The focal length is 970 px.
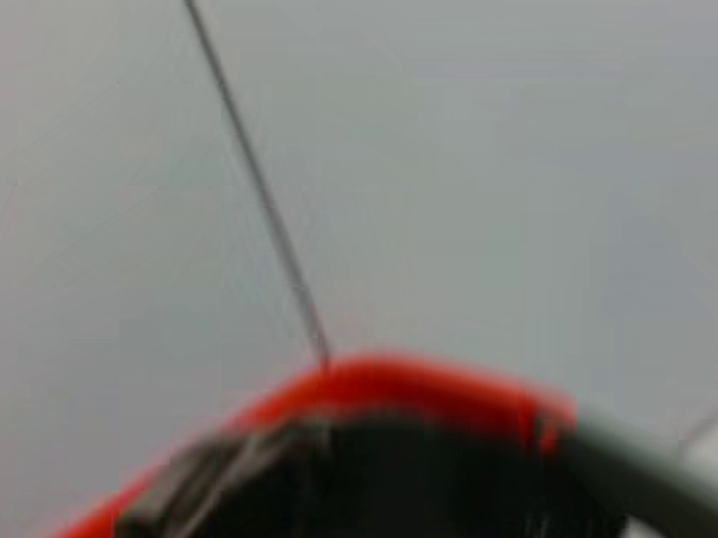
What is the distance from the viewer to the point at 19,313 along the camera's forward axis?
373mm

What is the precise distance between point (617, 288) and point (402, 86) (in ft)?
0.61

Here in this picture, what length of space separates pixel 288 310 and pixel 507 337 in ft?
0.44

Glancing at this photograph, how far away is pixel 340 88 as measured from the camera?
0.43m

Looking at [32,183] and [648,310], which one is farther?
[648,310]

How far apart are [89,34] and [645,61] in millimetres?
304

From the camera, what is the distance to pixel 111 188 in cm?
38.1

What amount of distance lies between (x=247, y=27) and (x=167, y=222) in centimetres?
8.7

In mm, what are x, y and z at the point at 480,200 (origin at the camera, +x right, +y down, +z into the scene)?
(60, -34, 486)

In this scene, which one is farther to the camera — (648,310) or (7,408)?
(648,310)

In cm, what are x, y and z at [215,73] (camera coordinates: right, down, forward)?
(-5.9, -8.0, 39.3)

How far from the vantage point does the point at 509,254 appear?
0.50m

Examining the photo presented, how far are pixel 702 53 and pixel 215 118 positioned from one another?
0.976 ft

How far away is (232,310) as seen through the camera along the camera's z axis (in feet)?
1.39

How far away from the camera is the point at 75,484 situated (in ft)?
1.30

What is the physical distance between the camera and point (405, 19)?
1.450 ft

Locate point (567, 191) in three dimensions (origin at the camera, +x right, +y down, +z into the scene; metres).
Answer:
(0.109, -0.041, 0.516)

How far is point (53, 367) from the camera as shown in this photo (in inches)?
15.11

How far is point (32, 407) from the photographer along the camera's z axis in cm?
38.2

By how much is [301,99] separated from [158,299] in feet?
0.35
